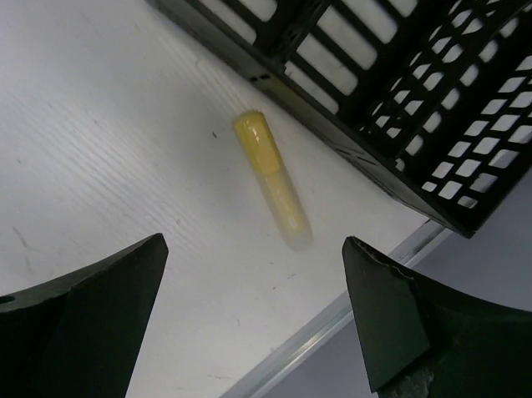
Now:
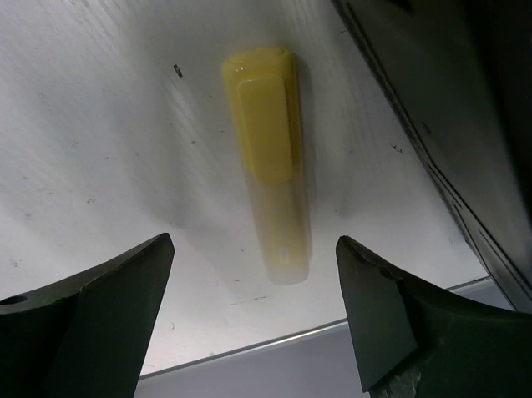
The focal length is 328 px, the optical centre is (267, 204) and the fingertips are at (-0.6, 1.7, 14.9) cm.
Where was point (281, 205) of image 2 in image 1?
[279, 185]
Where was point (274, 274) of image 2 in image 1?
[291, 240]
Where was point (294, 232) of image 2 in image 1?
[292, 201]
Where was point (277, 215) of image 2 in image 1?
[279, 193]
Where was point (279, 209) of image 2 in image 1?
[279, 188]
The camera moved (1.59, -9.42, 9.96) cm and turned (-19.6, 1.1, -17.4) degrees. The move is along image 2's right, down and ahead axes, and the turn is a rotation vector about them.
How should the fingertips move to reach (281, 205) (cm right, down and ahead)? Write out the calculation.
Match in image 1: (279, 185)
Lens distortion: small
Without the rotation = (279, 185) rotated by (19.6, -1.1, 17.4) degrees = (297, 71)
Parallax in y = 71 - 205 = -134 px
Pixels from centre = 71 - 204 = -133 px
Depth = (focal length · move down - pixels from centre · move ahead) / parallax = (328 · (-9.42) - (-133) · 9.96) / (-134) = (-3089.76 - (-1324.68)) / (-134) = -1765.08 / (-134) = 13.2 cm
Right of the camera = (x - centre x) · depth / focal length = (281 - 267) · 13.2 / 328 = 0.6 cm
Down from the camera = (y - centre y) · depth / focal length = (205 - 204) · 13.2 / 328 = 0.0 cm
Offset = (right, down, depth) - fingertips = (0.6, 0.0, 13.2) - (-0.6, 1.7, 14.9) = (1.2, -1.7, -1.7) cm
Would the fingertips close on that exact spot? no
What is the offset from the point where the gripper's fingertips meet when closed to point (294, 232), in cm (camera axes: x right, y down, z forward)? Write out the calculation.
Match in image 1: (292, 201)
Lens distortion: small
Without the rotation = (292, 201) rotated by (19.6, -1.1, 17.4) degrees = (304, 93)
Parallax in y = 93 - 232 = -139 px
Pixels from centre = 93 - 204 = -111 px
Depth = (focal length · move down - pixels from centre · move ahead) / parallax = (328 · (-9.42) - (-111) · 9.96) / (-139) = (-3089.76 - (-1105.56)) / (-139) = -1984.2 / (-139) = 14.3 cm
Right of the camera = (x - centre x) · depth / focal length = (294 - 267) · 14.3 / 328 = 1.2 cm
Down from the camera = (y - centre y) · depth / focal length = (232 - 204) · 14.3 / 328 = 1.2 cm
Offset = (right, down, depth) - fingertips = (1.2, 1.2, 14.3) - (-0.6, 1.7, 14.9) = (1.8, -0.5, -0.6) cm
Would the fingertips close on that exact spot? yes
